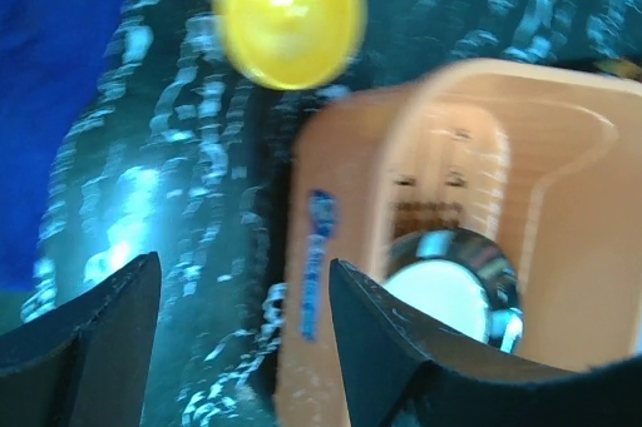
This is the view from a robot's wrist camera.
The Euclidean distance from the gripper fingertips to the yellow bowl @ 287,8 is 30 cm.
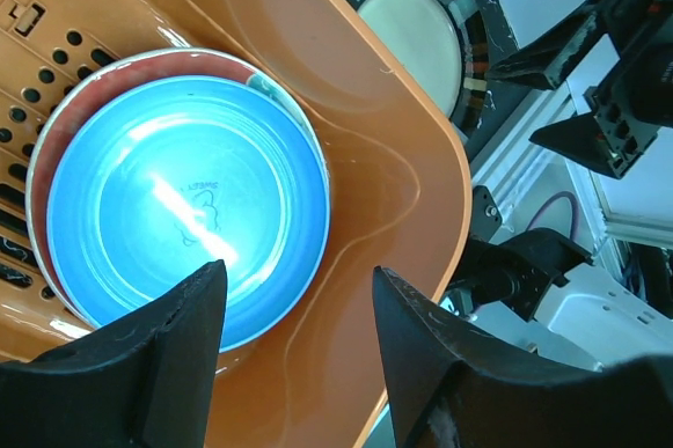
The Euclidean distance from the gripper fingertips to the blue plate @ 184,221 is 21 cm.
